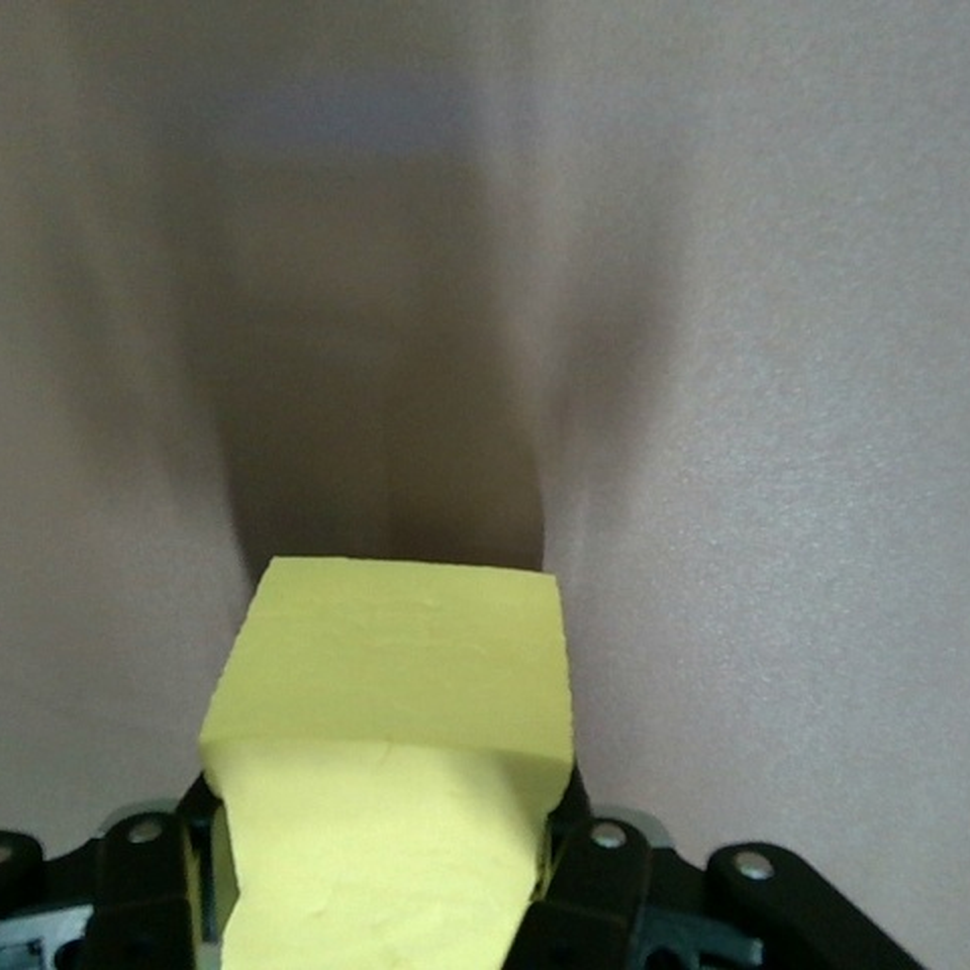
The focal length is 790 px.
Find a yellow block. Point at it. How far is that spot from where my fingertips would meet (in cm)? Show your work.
Where the fingertips would meet: pixel (399, 789), depth ≈ 16.4 cm
Yellow block: pixel (386, 738), depth ≈ 12.0 cm
Forward = object depth - fingertip depth = 12.0 - 16.4 = -4.4 cm
Right of the fingertips ≈ 0.1 cm
Down from the fingertips ≈ -2.5 cm
Straight-line distance = √(forward² + right² + down²) = √((-4.4)² + 0.1² + (-2.5)²) = 5.1 cm
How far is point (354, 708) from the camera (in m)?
0.125
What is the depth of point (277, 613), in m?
0.146
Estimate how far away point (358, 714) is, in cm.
12.4
